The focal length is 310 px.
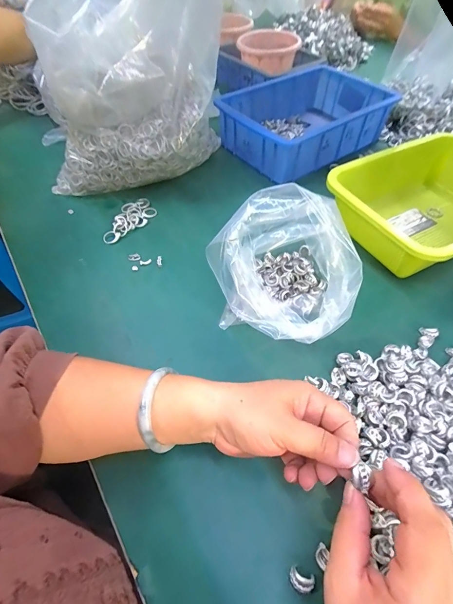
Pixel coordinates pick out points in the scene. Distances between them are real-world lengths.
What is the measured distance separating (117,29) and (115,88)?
0.06 meters

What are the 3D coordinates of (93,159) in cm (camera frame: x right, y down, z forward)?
(-19.8, -21.2, 45.8)

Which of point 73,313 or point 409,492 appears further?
point 73,313

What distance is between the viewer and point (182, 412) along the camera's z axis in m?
0.23

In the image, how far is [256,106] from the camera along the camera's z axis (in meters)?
0.62

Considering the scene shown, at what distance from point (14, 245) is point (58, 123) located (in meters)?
0.32

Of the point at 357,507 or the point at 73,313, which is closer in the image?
the point at 357,507

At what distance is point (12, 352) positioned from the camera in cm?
24.2

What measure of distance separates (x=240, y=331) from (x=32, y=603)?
0.870 ft

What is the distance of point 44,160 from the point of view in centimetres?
58.6

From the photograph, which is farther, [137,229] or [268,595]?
[137,229]

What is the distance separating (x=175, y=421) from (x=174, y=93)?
16.41 inches

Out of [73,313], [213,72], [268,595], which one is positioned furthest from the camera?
[213,72]

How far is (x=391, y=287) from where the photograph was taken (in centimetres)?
40.6

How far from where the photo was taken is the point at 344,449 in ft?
0.69

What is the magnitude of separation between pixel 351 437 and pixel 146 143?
1.446 ft

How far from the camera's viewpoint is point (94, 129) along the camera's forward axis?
1.408ft

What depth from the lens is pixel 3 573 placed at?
161 millimetres

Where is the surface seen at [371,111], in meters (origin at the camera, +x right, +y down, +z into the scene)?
(0.257, -0.337, 0.545)

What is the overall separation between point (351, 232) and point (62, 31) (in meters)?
0.41

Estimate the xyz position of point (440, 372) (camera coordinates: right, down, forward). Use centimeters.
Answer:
(22.2, 7.3, 31.8)

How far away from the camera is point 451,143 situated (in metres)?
0.48

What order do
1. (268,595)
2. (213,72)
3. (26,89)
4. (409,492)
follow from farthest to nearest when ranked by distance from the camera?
(26,89) → (213,72) → (268,595) → (409,492)
